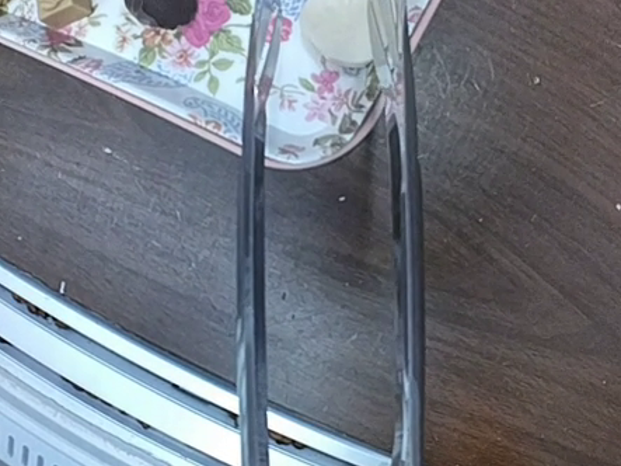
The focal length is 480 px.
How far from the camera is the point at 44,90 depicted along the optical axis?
186 mm

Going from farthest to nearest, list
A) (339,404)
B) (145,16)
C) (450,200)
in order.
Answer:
(339,404)
(450,200)
(145,16)

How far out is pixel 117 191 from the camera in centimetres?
19.0

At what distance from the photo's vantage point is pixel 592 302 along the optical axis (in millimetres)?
175

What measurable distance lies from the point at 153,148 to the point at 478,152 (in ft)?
0.42

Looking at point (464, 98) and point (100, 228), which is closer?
point (464, 98)

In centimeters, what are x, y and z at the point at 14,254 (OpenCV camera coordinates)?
(-14.5, 0.8, 20.2)

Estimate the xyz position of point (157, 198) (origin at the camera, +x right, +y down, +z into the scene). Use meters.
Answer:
(-0.063, -0.015, 0.189)

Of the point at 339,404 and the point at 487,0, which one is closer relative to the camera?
the point at 487,0

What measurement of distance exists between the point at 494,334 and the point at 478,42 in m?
0.12

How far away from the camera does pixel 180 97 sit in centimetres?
16.6

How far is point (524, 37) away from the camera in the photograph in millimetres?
161

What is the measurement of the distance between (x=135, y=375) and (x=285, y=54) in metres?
0.15

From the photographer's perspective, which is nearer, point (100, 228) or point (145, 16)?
point (145, 16)

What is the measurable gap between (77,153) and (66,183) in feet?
0.05

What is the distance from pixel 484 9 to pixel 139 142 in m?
0.15

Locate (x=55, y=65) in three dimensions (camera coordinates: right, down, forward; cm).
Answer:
(-10.3, -6.9, 16.6)

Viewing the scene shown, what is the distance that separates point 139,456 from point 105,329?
6.9 centimetres

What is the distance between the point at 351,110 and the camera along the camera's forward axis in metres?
0.16

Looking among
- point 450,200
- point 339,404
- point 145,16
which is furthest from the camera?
point 339,404

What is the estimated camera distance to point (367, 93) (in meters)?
0.15

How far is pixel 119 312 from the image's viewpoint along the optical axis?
20.0 centimetres

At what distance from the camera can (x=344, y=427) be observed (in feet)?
0.65
